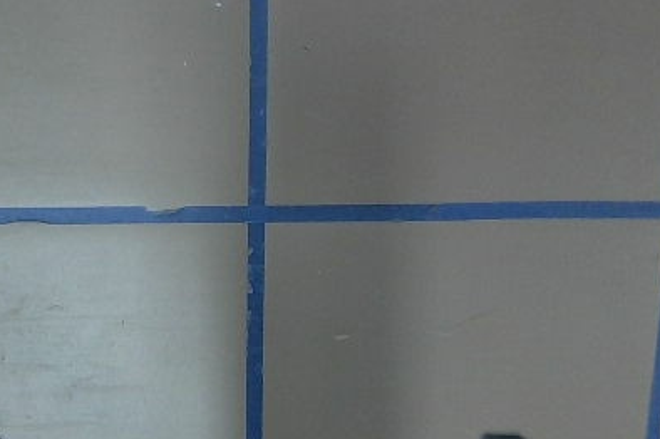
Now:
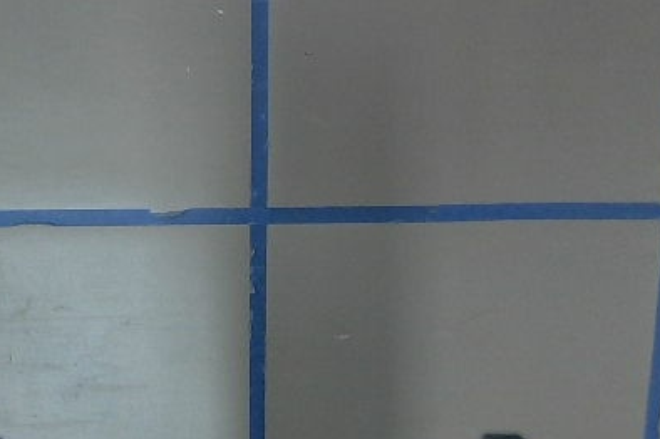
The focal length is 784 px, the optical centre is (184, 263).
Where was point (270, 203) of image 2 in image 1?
[268, 201]
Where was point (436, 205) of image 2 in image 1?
[437, 203]
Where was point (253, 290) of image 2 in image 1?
[251, 290]
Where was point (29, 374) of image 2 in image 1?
[22, 374]
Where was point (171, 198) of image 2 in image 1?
[168, 196]
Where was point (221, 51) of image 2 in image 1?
[219, 45]
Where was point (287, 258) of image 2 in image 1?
[285, 257]
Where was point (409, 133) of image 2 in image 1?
[411, 130]
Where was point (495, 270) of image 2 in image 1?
[496, 270]
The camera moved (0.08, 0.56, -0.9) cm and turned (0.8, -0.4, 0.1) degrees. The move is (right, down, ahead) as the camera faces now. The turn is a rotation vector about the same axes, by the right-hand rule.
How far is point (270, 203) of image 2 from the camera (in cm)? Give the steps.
Match in image 1: (268, 201)
Lens distortion: small
Corrected for the turn = (268, 201) rotated by (-0.8, 0.4, -0.1) degrees = (273, 212)
Parallax in y = 212 - 203 = 9 px, too small to triangulate
Estimated depth ≈ 45.7 cm
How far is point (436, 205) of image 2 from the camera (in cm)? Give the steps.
Match in image 1: (437, 203)
Lens distortion: small
Corrected for the turn = (437, 203) rotated by (-0.8, 0.4, -0.1) degrees = (443, 213)
Parallax in y = 213 - 205 = 8 px, too small to triangulate
Estimated depth ≈ 45.5 cm
